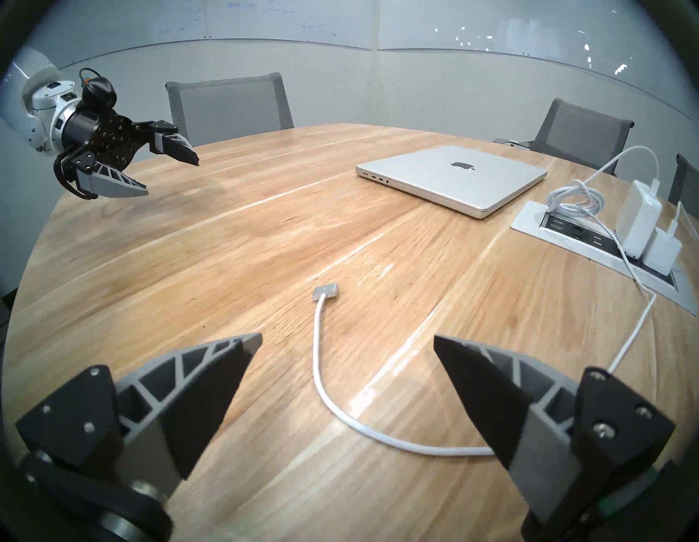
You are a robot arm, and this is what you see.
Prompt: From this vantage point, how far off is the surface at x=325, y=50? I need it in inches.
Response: ~81.3 inches.

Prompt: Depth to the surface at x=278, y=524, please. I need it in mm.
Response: ~88 millimetres.

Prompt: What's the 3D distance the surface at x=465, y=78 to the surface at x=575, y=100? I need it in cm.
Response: ~91.6 centimetres.

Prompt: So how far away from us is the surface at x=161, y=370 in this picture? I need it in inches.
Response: ~2.7 inches.

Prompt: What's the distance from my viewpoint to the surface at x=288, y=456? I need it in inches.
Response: ~4.4 inches.

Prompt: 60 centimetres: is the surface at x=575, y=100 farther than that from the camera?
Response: Yep.

